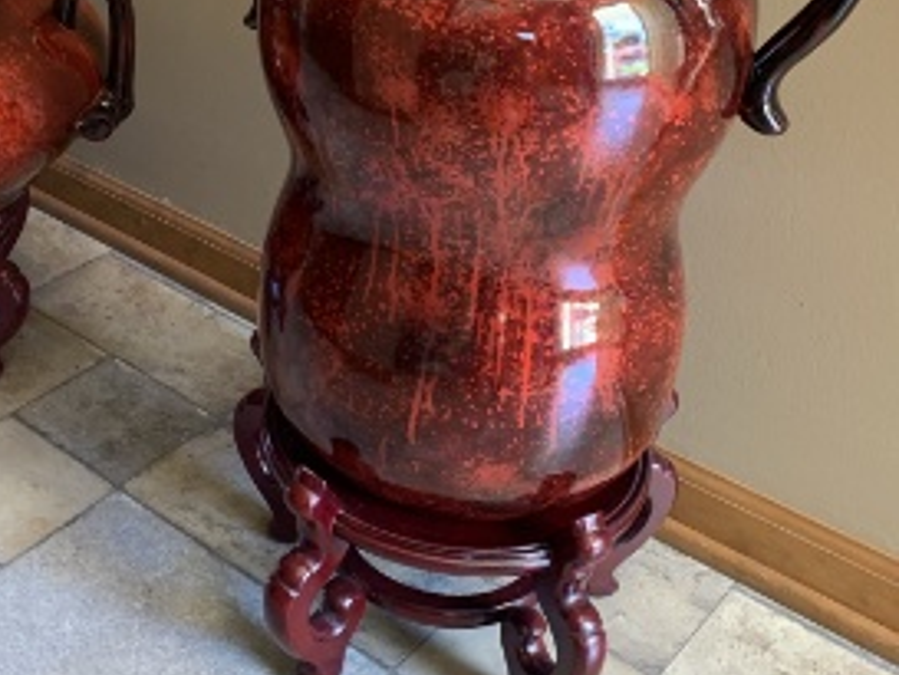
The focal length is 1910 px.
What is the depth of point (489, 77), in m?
1.316
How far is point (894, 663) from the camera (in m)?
1.667
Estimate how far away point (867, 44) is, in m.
1.558
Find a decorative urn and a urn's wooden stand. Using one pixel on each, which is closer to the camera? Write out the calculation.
Decorative urn: at (492, 162), depth ≈ 134.2 cm
Urn's wooden stand: at (442, 548), depth ≈ 150.2 cm
Comparison: 134.2 < 150.2
Closer to the camera: decorative urn
